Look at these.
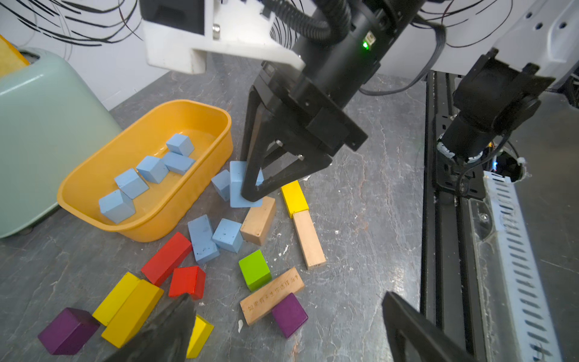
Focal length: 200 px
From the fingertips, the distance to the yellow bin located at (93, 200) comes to 14.5 in.
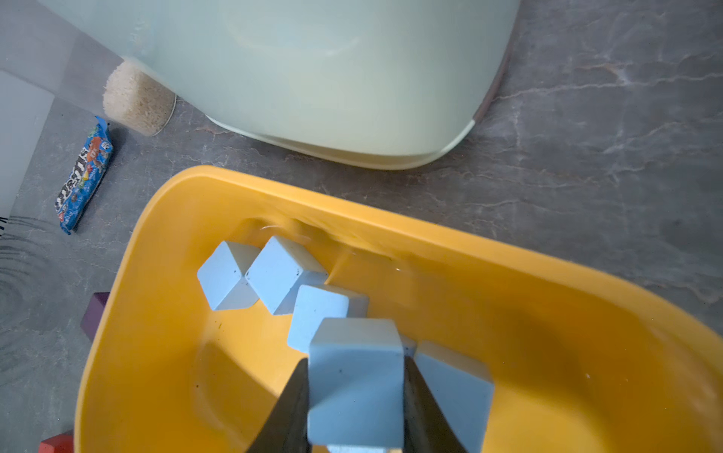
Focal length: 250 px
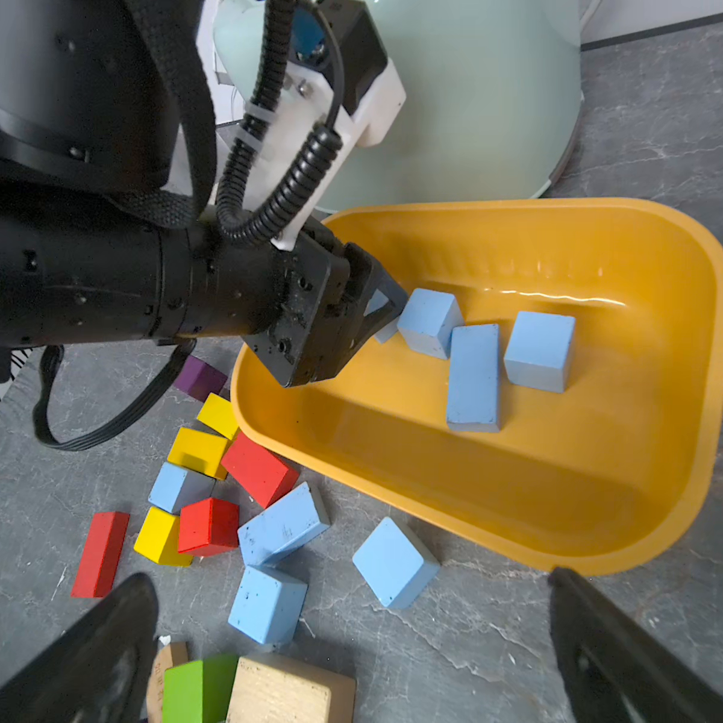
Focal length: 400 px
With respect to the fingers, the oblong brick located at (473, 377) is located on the right.
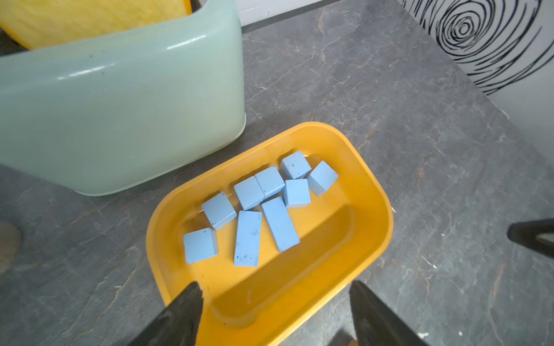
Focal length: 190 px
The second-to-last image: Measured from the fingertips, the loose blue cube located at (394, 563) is 4.8 in away.
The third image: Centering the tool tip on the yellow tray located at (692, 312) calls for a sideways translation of 6.0 in right.
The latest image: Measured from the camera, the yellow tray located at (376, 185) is 9.2 in away.
